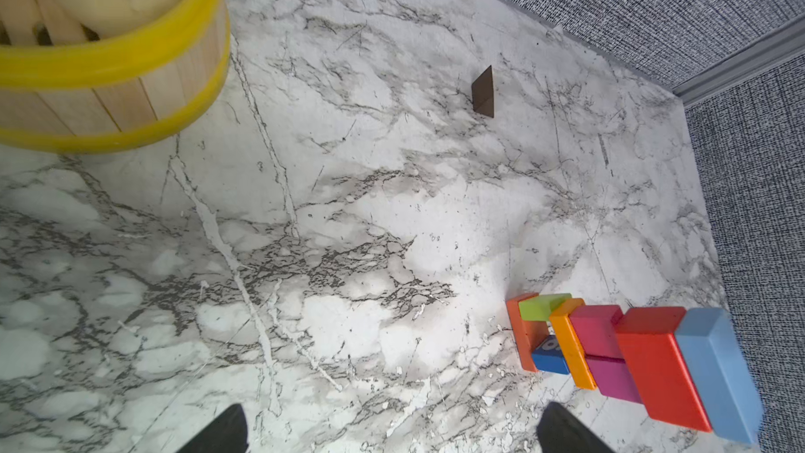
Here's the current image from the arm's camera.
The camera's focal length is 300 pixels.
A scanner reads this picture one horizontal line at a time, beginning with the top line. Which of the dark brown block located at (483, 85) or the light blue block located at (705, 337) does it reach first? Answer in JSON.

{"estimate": "the dark brown block"}

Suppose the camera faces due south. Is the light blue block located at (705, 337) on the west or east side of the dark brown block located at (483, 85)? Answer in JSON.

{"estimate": "west"}

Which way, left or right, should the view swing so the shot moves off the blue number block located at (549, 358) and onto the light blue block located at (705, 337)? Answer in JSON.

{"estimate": "right"}

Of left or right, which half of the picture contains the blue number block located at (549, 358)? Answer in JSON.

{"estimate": "right"}

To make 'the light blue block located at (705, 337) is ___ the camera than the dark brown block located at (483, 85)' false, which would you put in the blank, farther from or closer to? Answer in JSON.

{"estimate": "farther from"}

